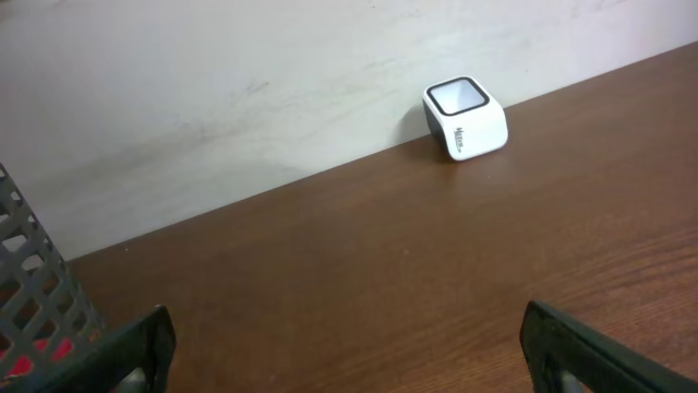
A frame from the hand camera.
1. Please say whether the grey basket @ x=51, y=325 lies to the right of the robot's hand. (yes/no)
No.
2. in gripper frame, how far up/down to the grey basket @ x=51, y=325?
Down 0.156 m.
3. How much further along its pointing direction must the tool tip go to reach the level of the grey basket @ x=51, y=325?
0.147 m.
